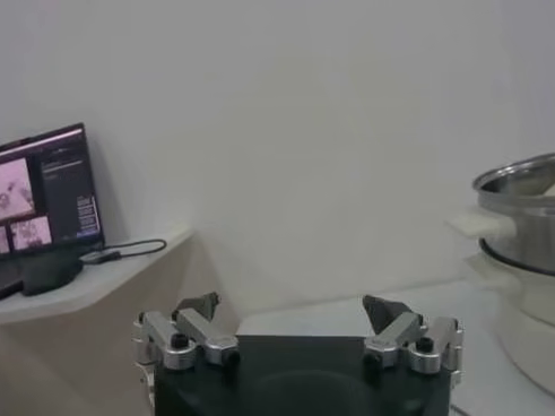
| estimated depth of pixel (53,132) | 76.6 centimeters |
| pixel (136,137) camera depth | 75.8 centimeters |
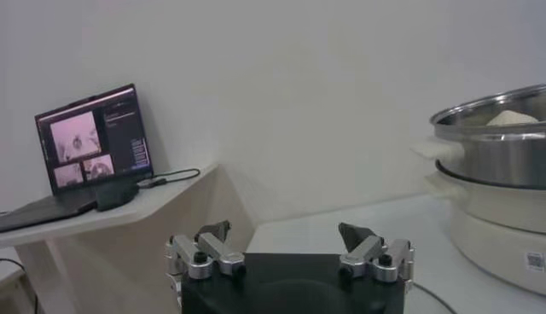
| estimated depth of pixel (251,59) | 70.6 centimeters |
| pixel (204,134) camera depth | 76.8 centimeters |
